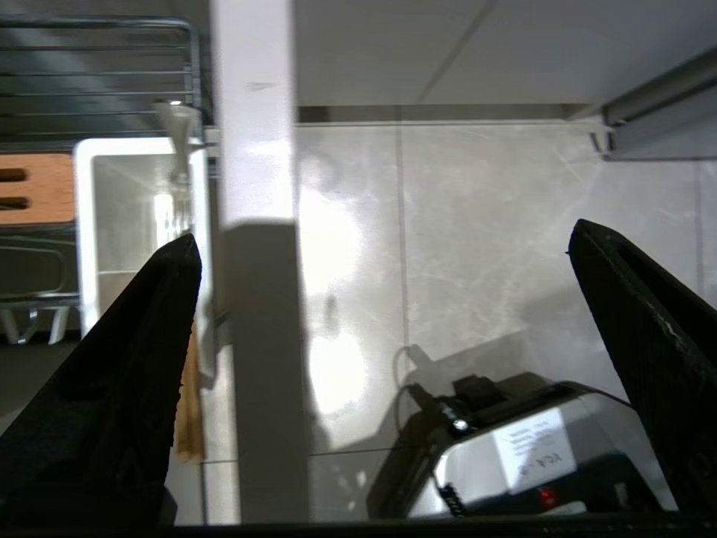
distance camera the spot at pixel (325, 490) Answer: 0.897 m
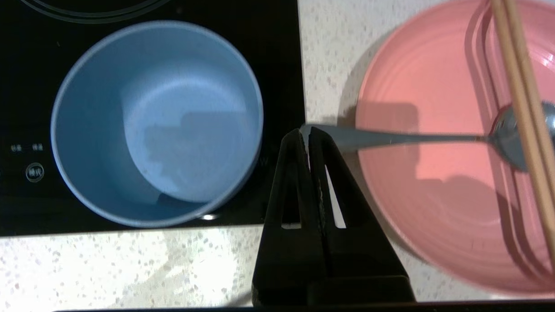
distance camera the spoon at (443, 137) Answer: 0.216 m
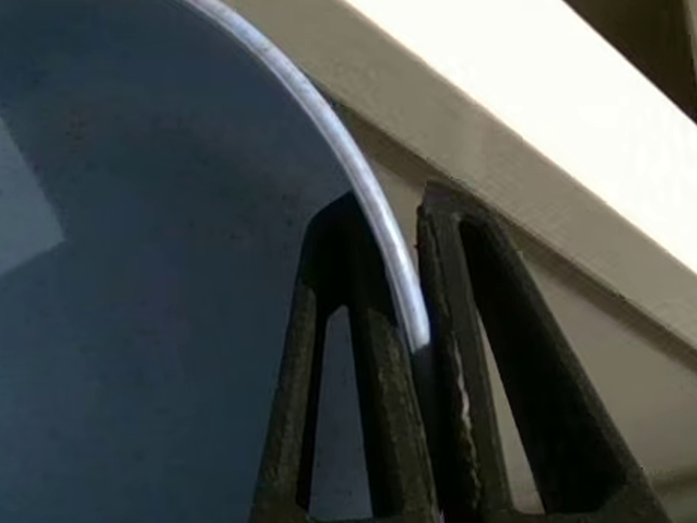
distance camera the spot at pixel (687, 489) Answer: 0.735 m
